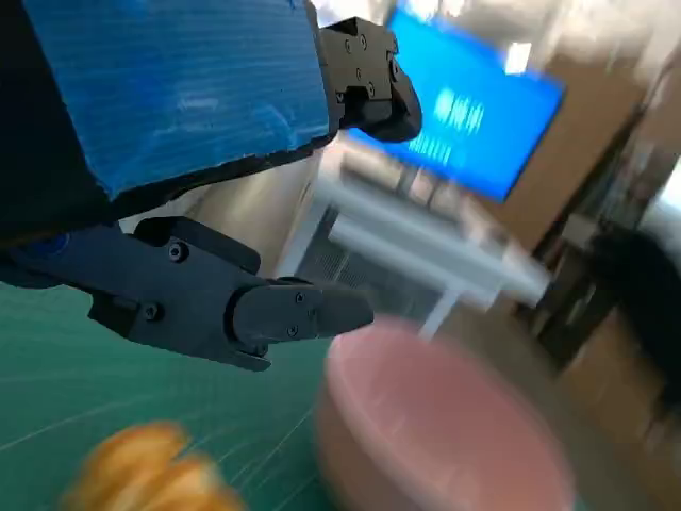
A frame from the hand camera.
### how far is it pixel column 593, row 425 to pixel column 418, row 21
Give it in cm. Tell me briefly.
Straight-line distance, pixel column 593, row 425 to pixel column 418, row 21: 222.2cm.

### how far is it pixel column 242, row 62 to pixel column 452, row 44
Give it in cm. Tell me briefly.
Straight-line distance, pixel column 242, row 62 to pixel column 452, row 44: 118.5cm.

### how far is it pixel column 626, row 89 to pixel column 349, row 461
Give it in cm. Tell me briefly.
Straight-line distance, pixel column 626, row 89 to pixel column 349, row 461: 353.7cm.

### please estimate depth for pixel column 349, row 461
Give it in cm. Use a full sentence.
In camera coordinates, pixel column 349, row 461 has a depth of 25.4cm.

